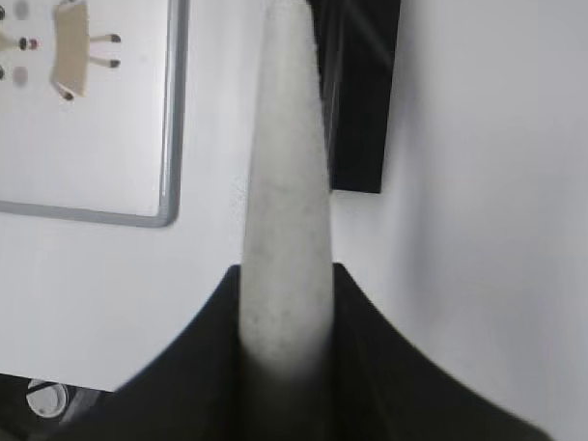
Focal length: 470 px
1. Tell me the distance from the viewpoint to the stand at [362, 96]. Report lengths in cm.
29.7cm
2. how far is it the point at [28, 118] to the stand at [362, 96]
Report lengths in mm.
228mm
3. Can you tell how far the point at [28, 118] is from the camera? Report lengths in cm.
32.7cm
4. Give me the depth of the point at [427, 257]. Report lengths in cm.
31.2cm
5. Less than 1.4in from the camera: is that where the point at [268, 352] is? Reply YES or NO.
NO
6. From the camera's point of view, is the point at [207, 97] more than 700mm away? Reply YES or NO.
NO
